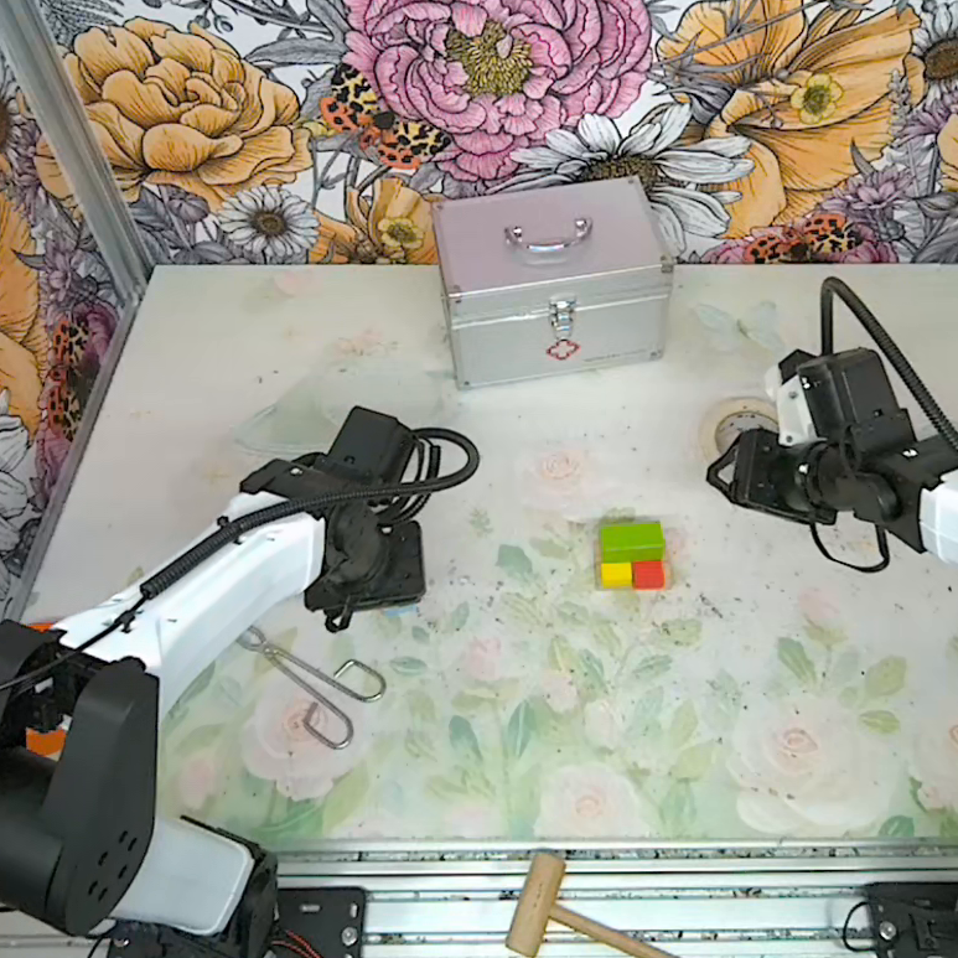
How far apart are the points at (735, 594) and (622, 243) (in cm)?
39.4
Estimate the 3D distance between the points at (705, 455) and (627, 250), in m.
0.241
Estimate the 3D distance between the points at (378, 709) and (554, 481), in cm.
29.8
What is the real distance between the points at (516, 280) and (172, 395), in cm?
43.0
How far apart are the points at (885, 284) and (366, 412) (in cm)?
79.0
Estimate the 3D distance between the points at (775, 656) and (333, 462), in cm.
47.8
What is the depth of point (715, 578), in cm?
96.1
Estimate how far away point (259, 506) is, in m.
0.606
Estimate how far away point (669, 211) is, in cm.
120.6
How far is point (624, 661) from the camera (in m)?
0.903
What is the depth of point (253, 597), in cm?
56.1
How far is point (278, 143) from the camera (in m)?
1.110
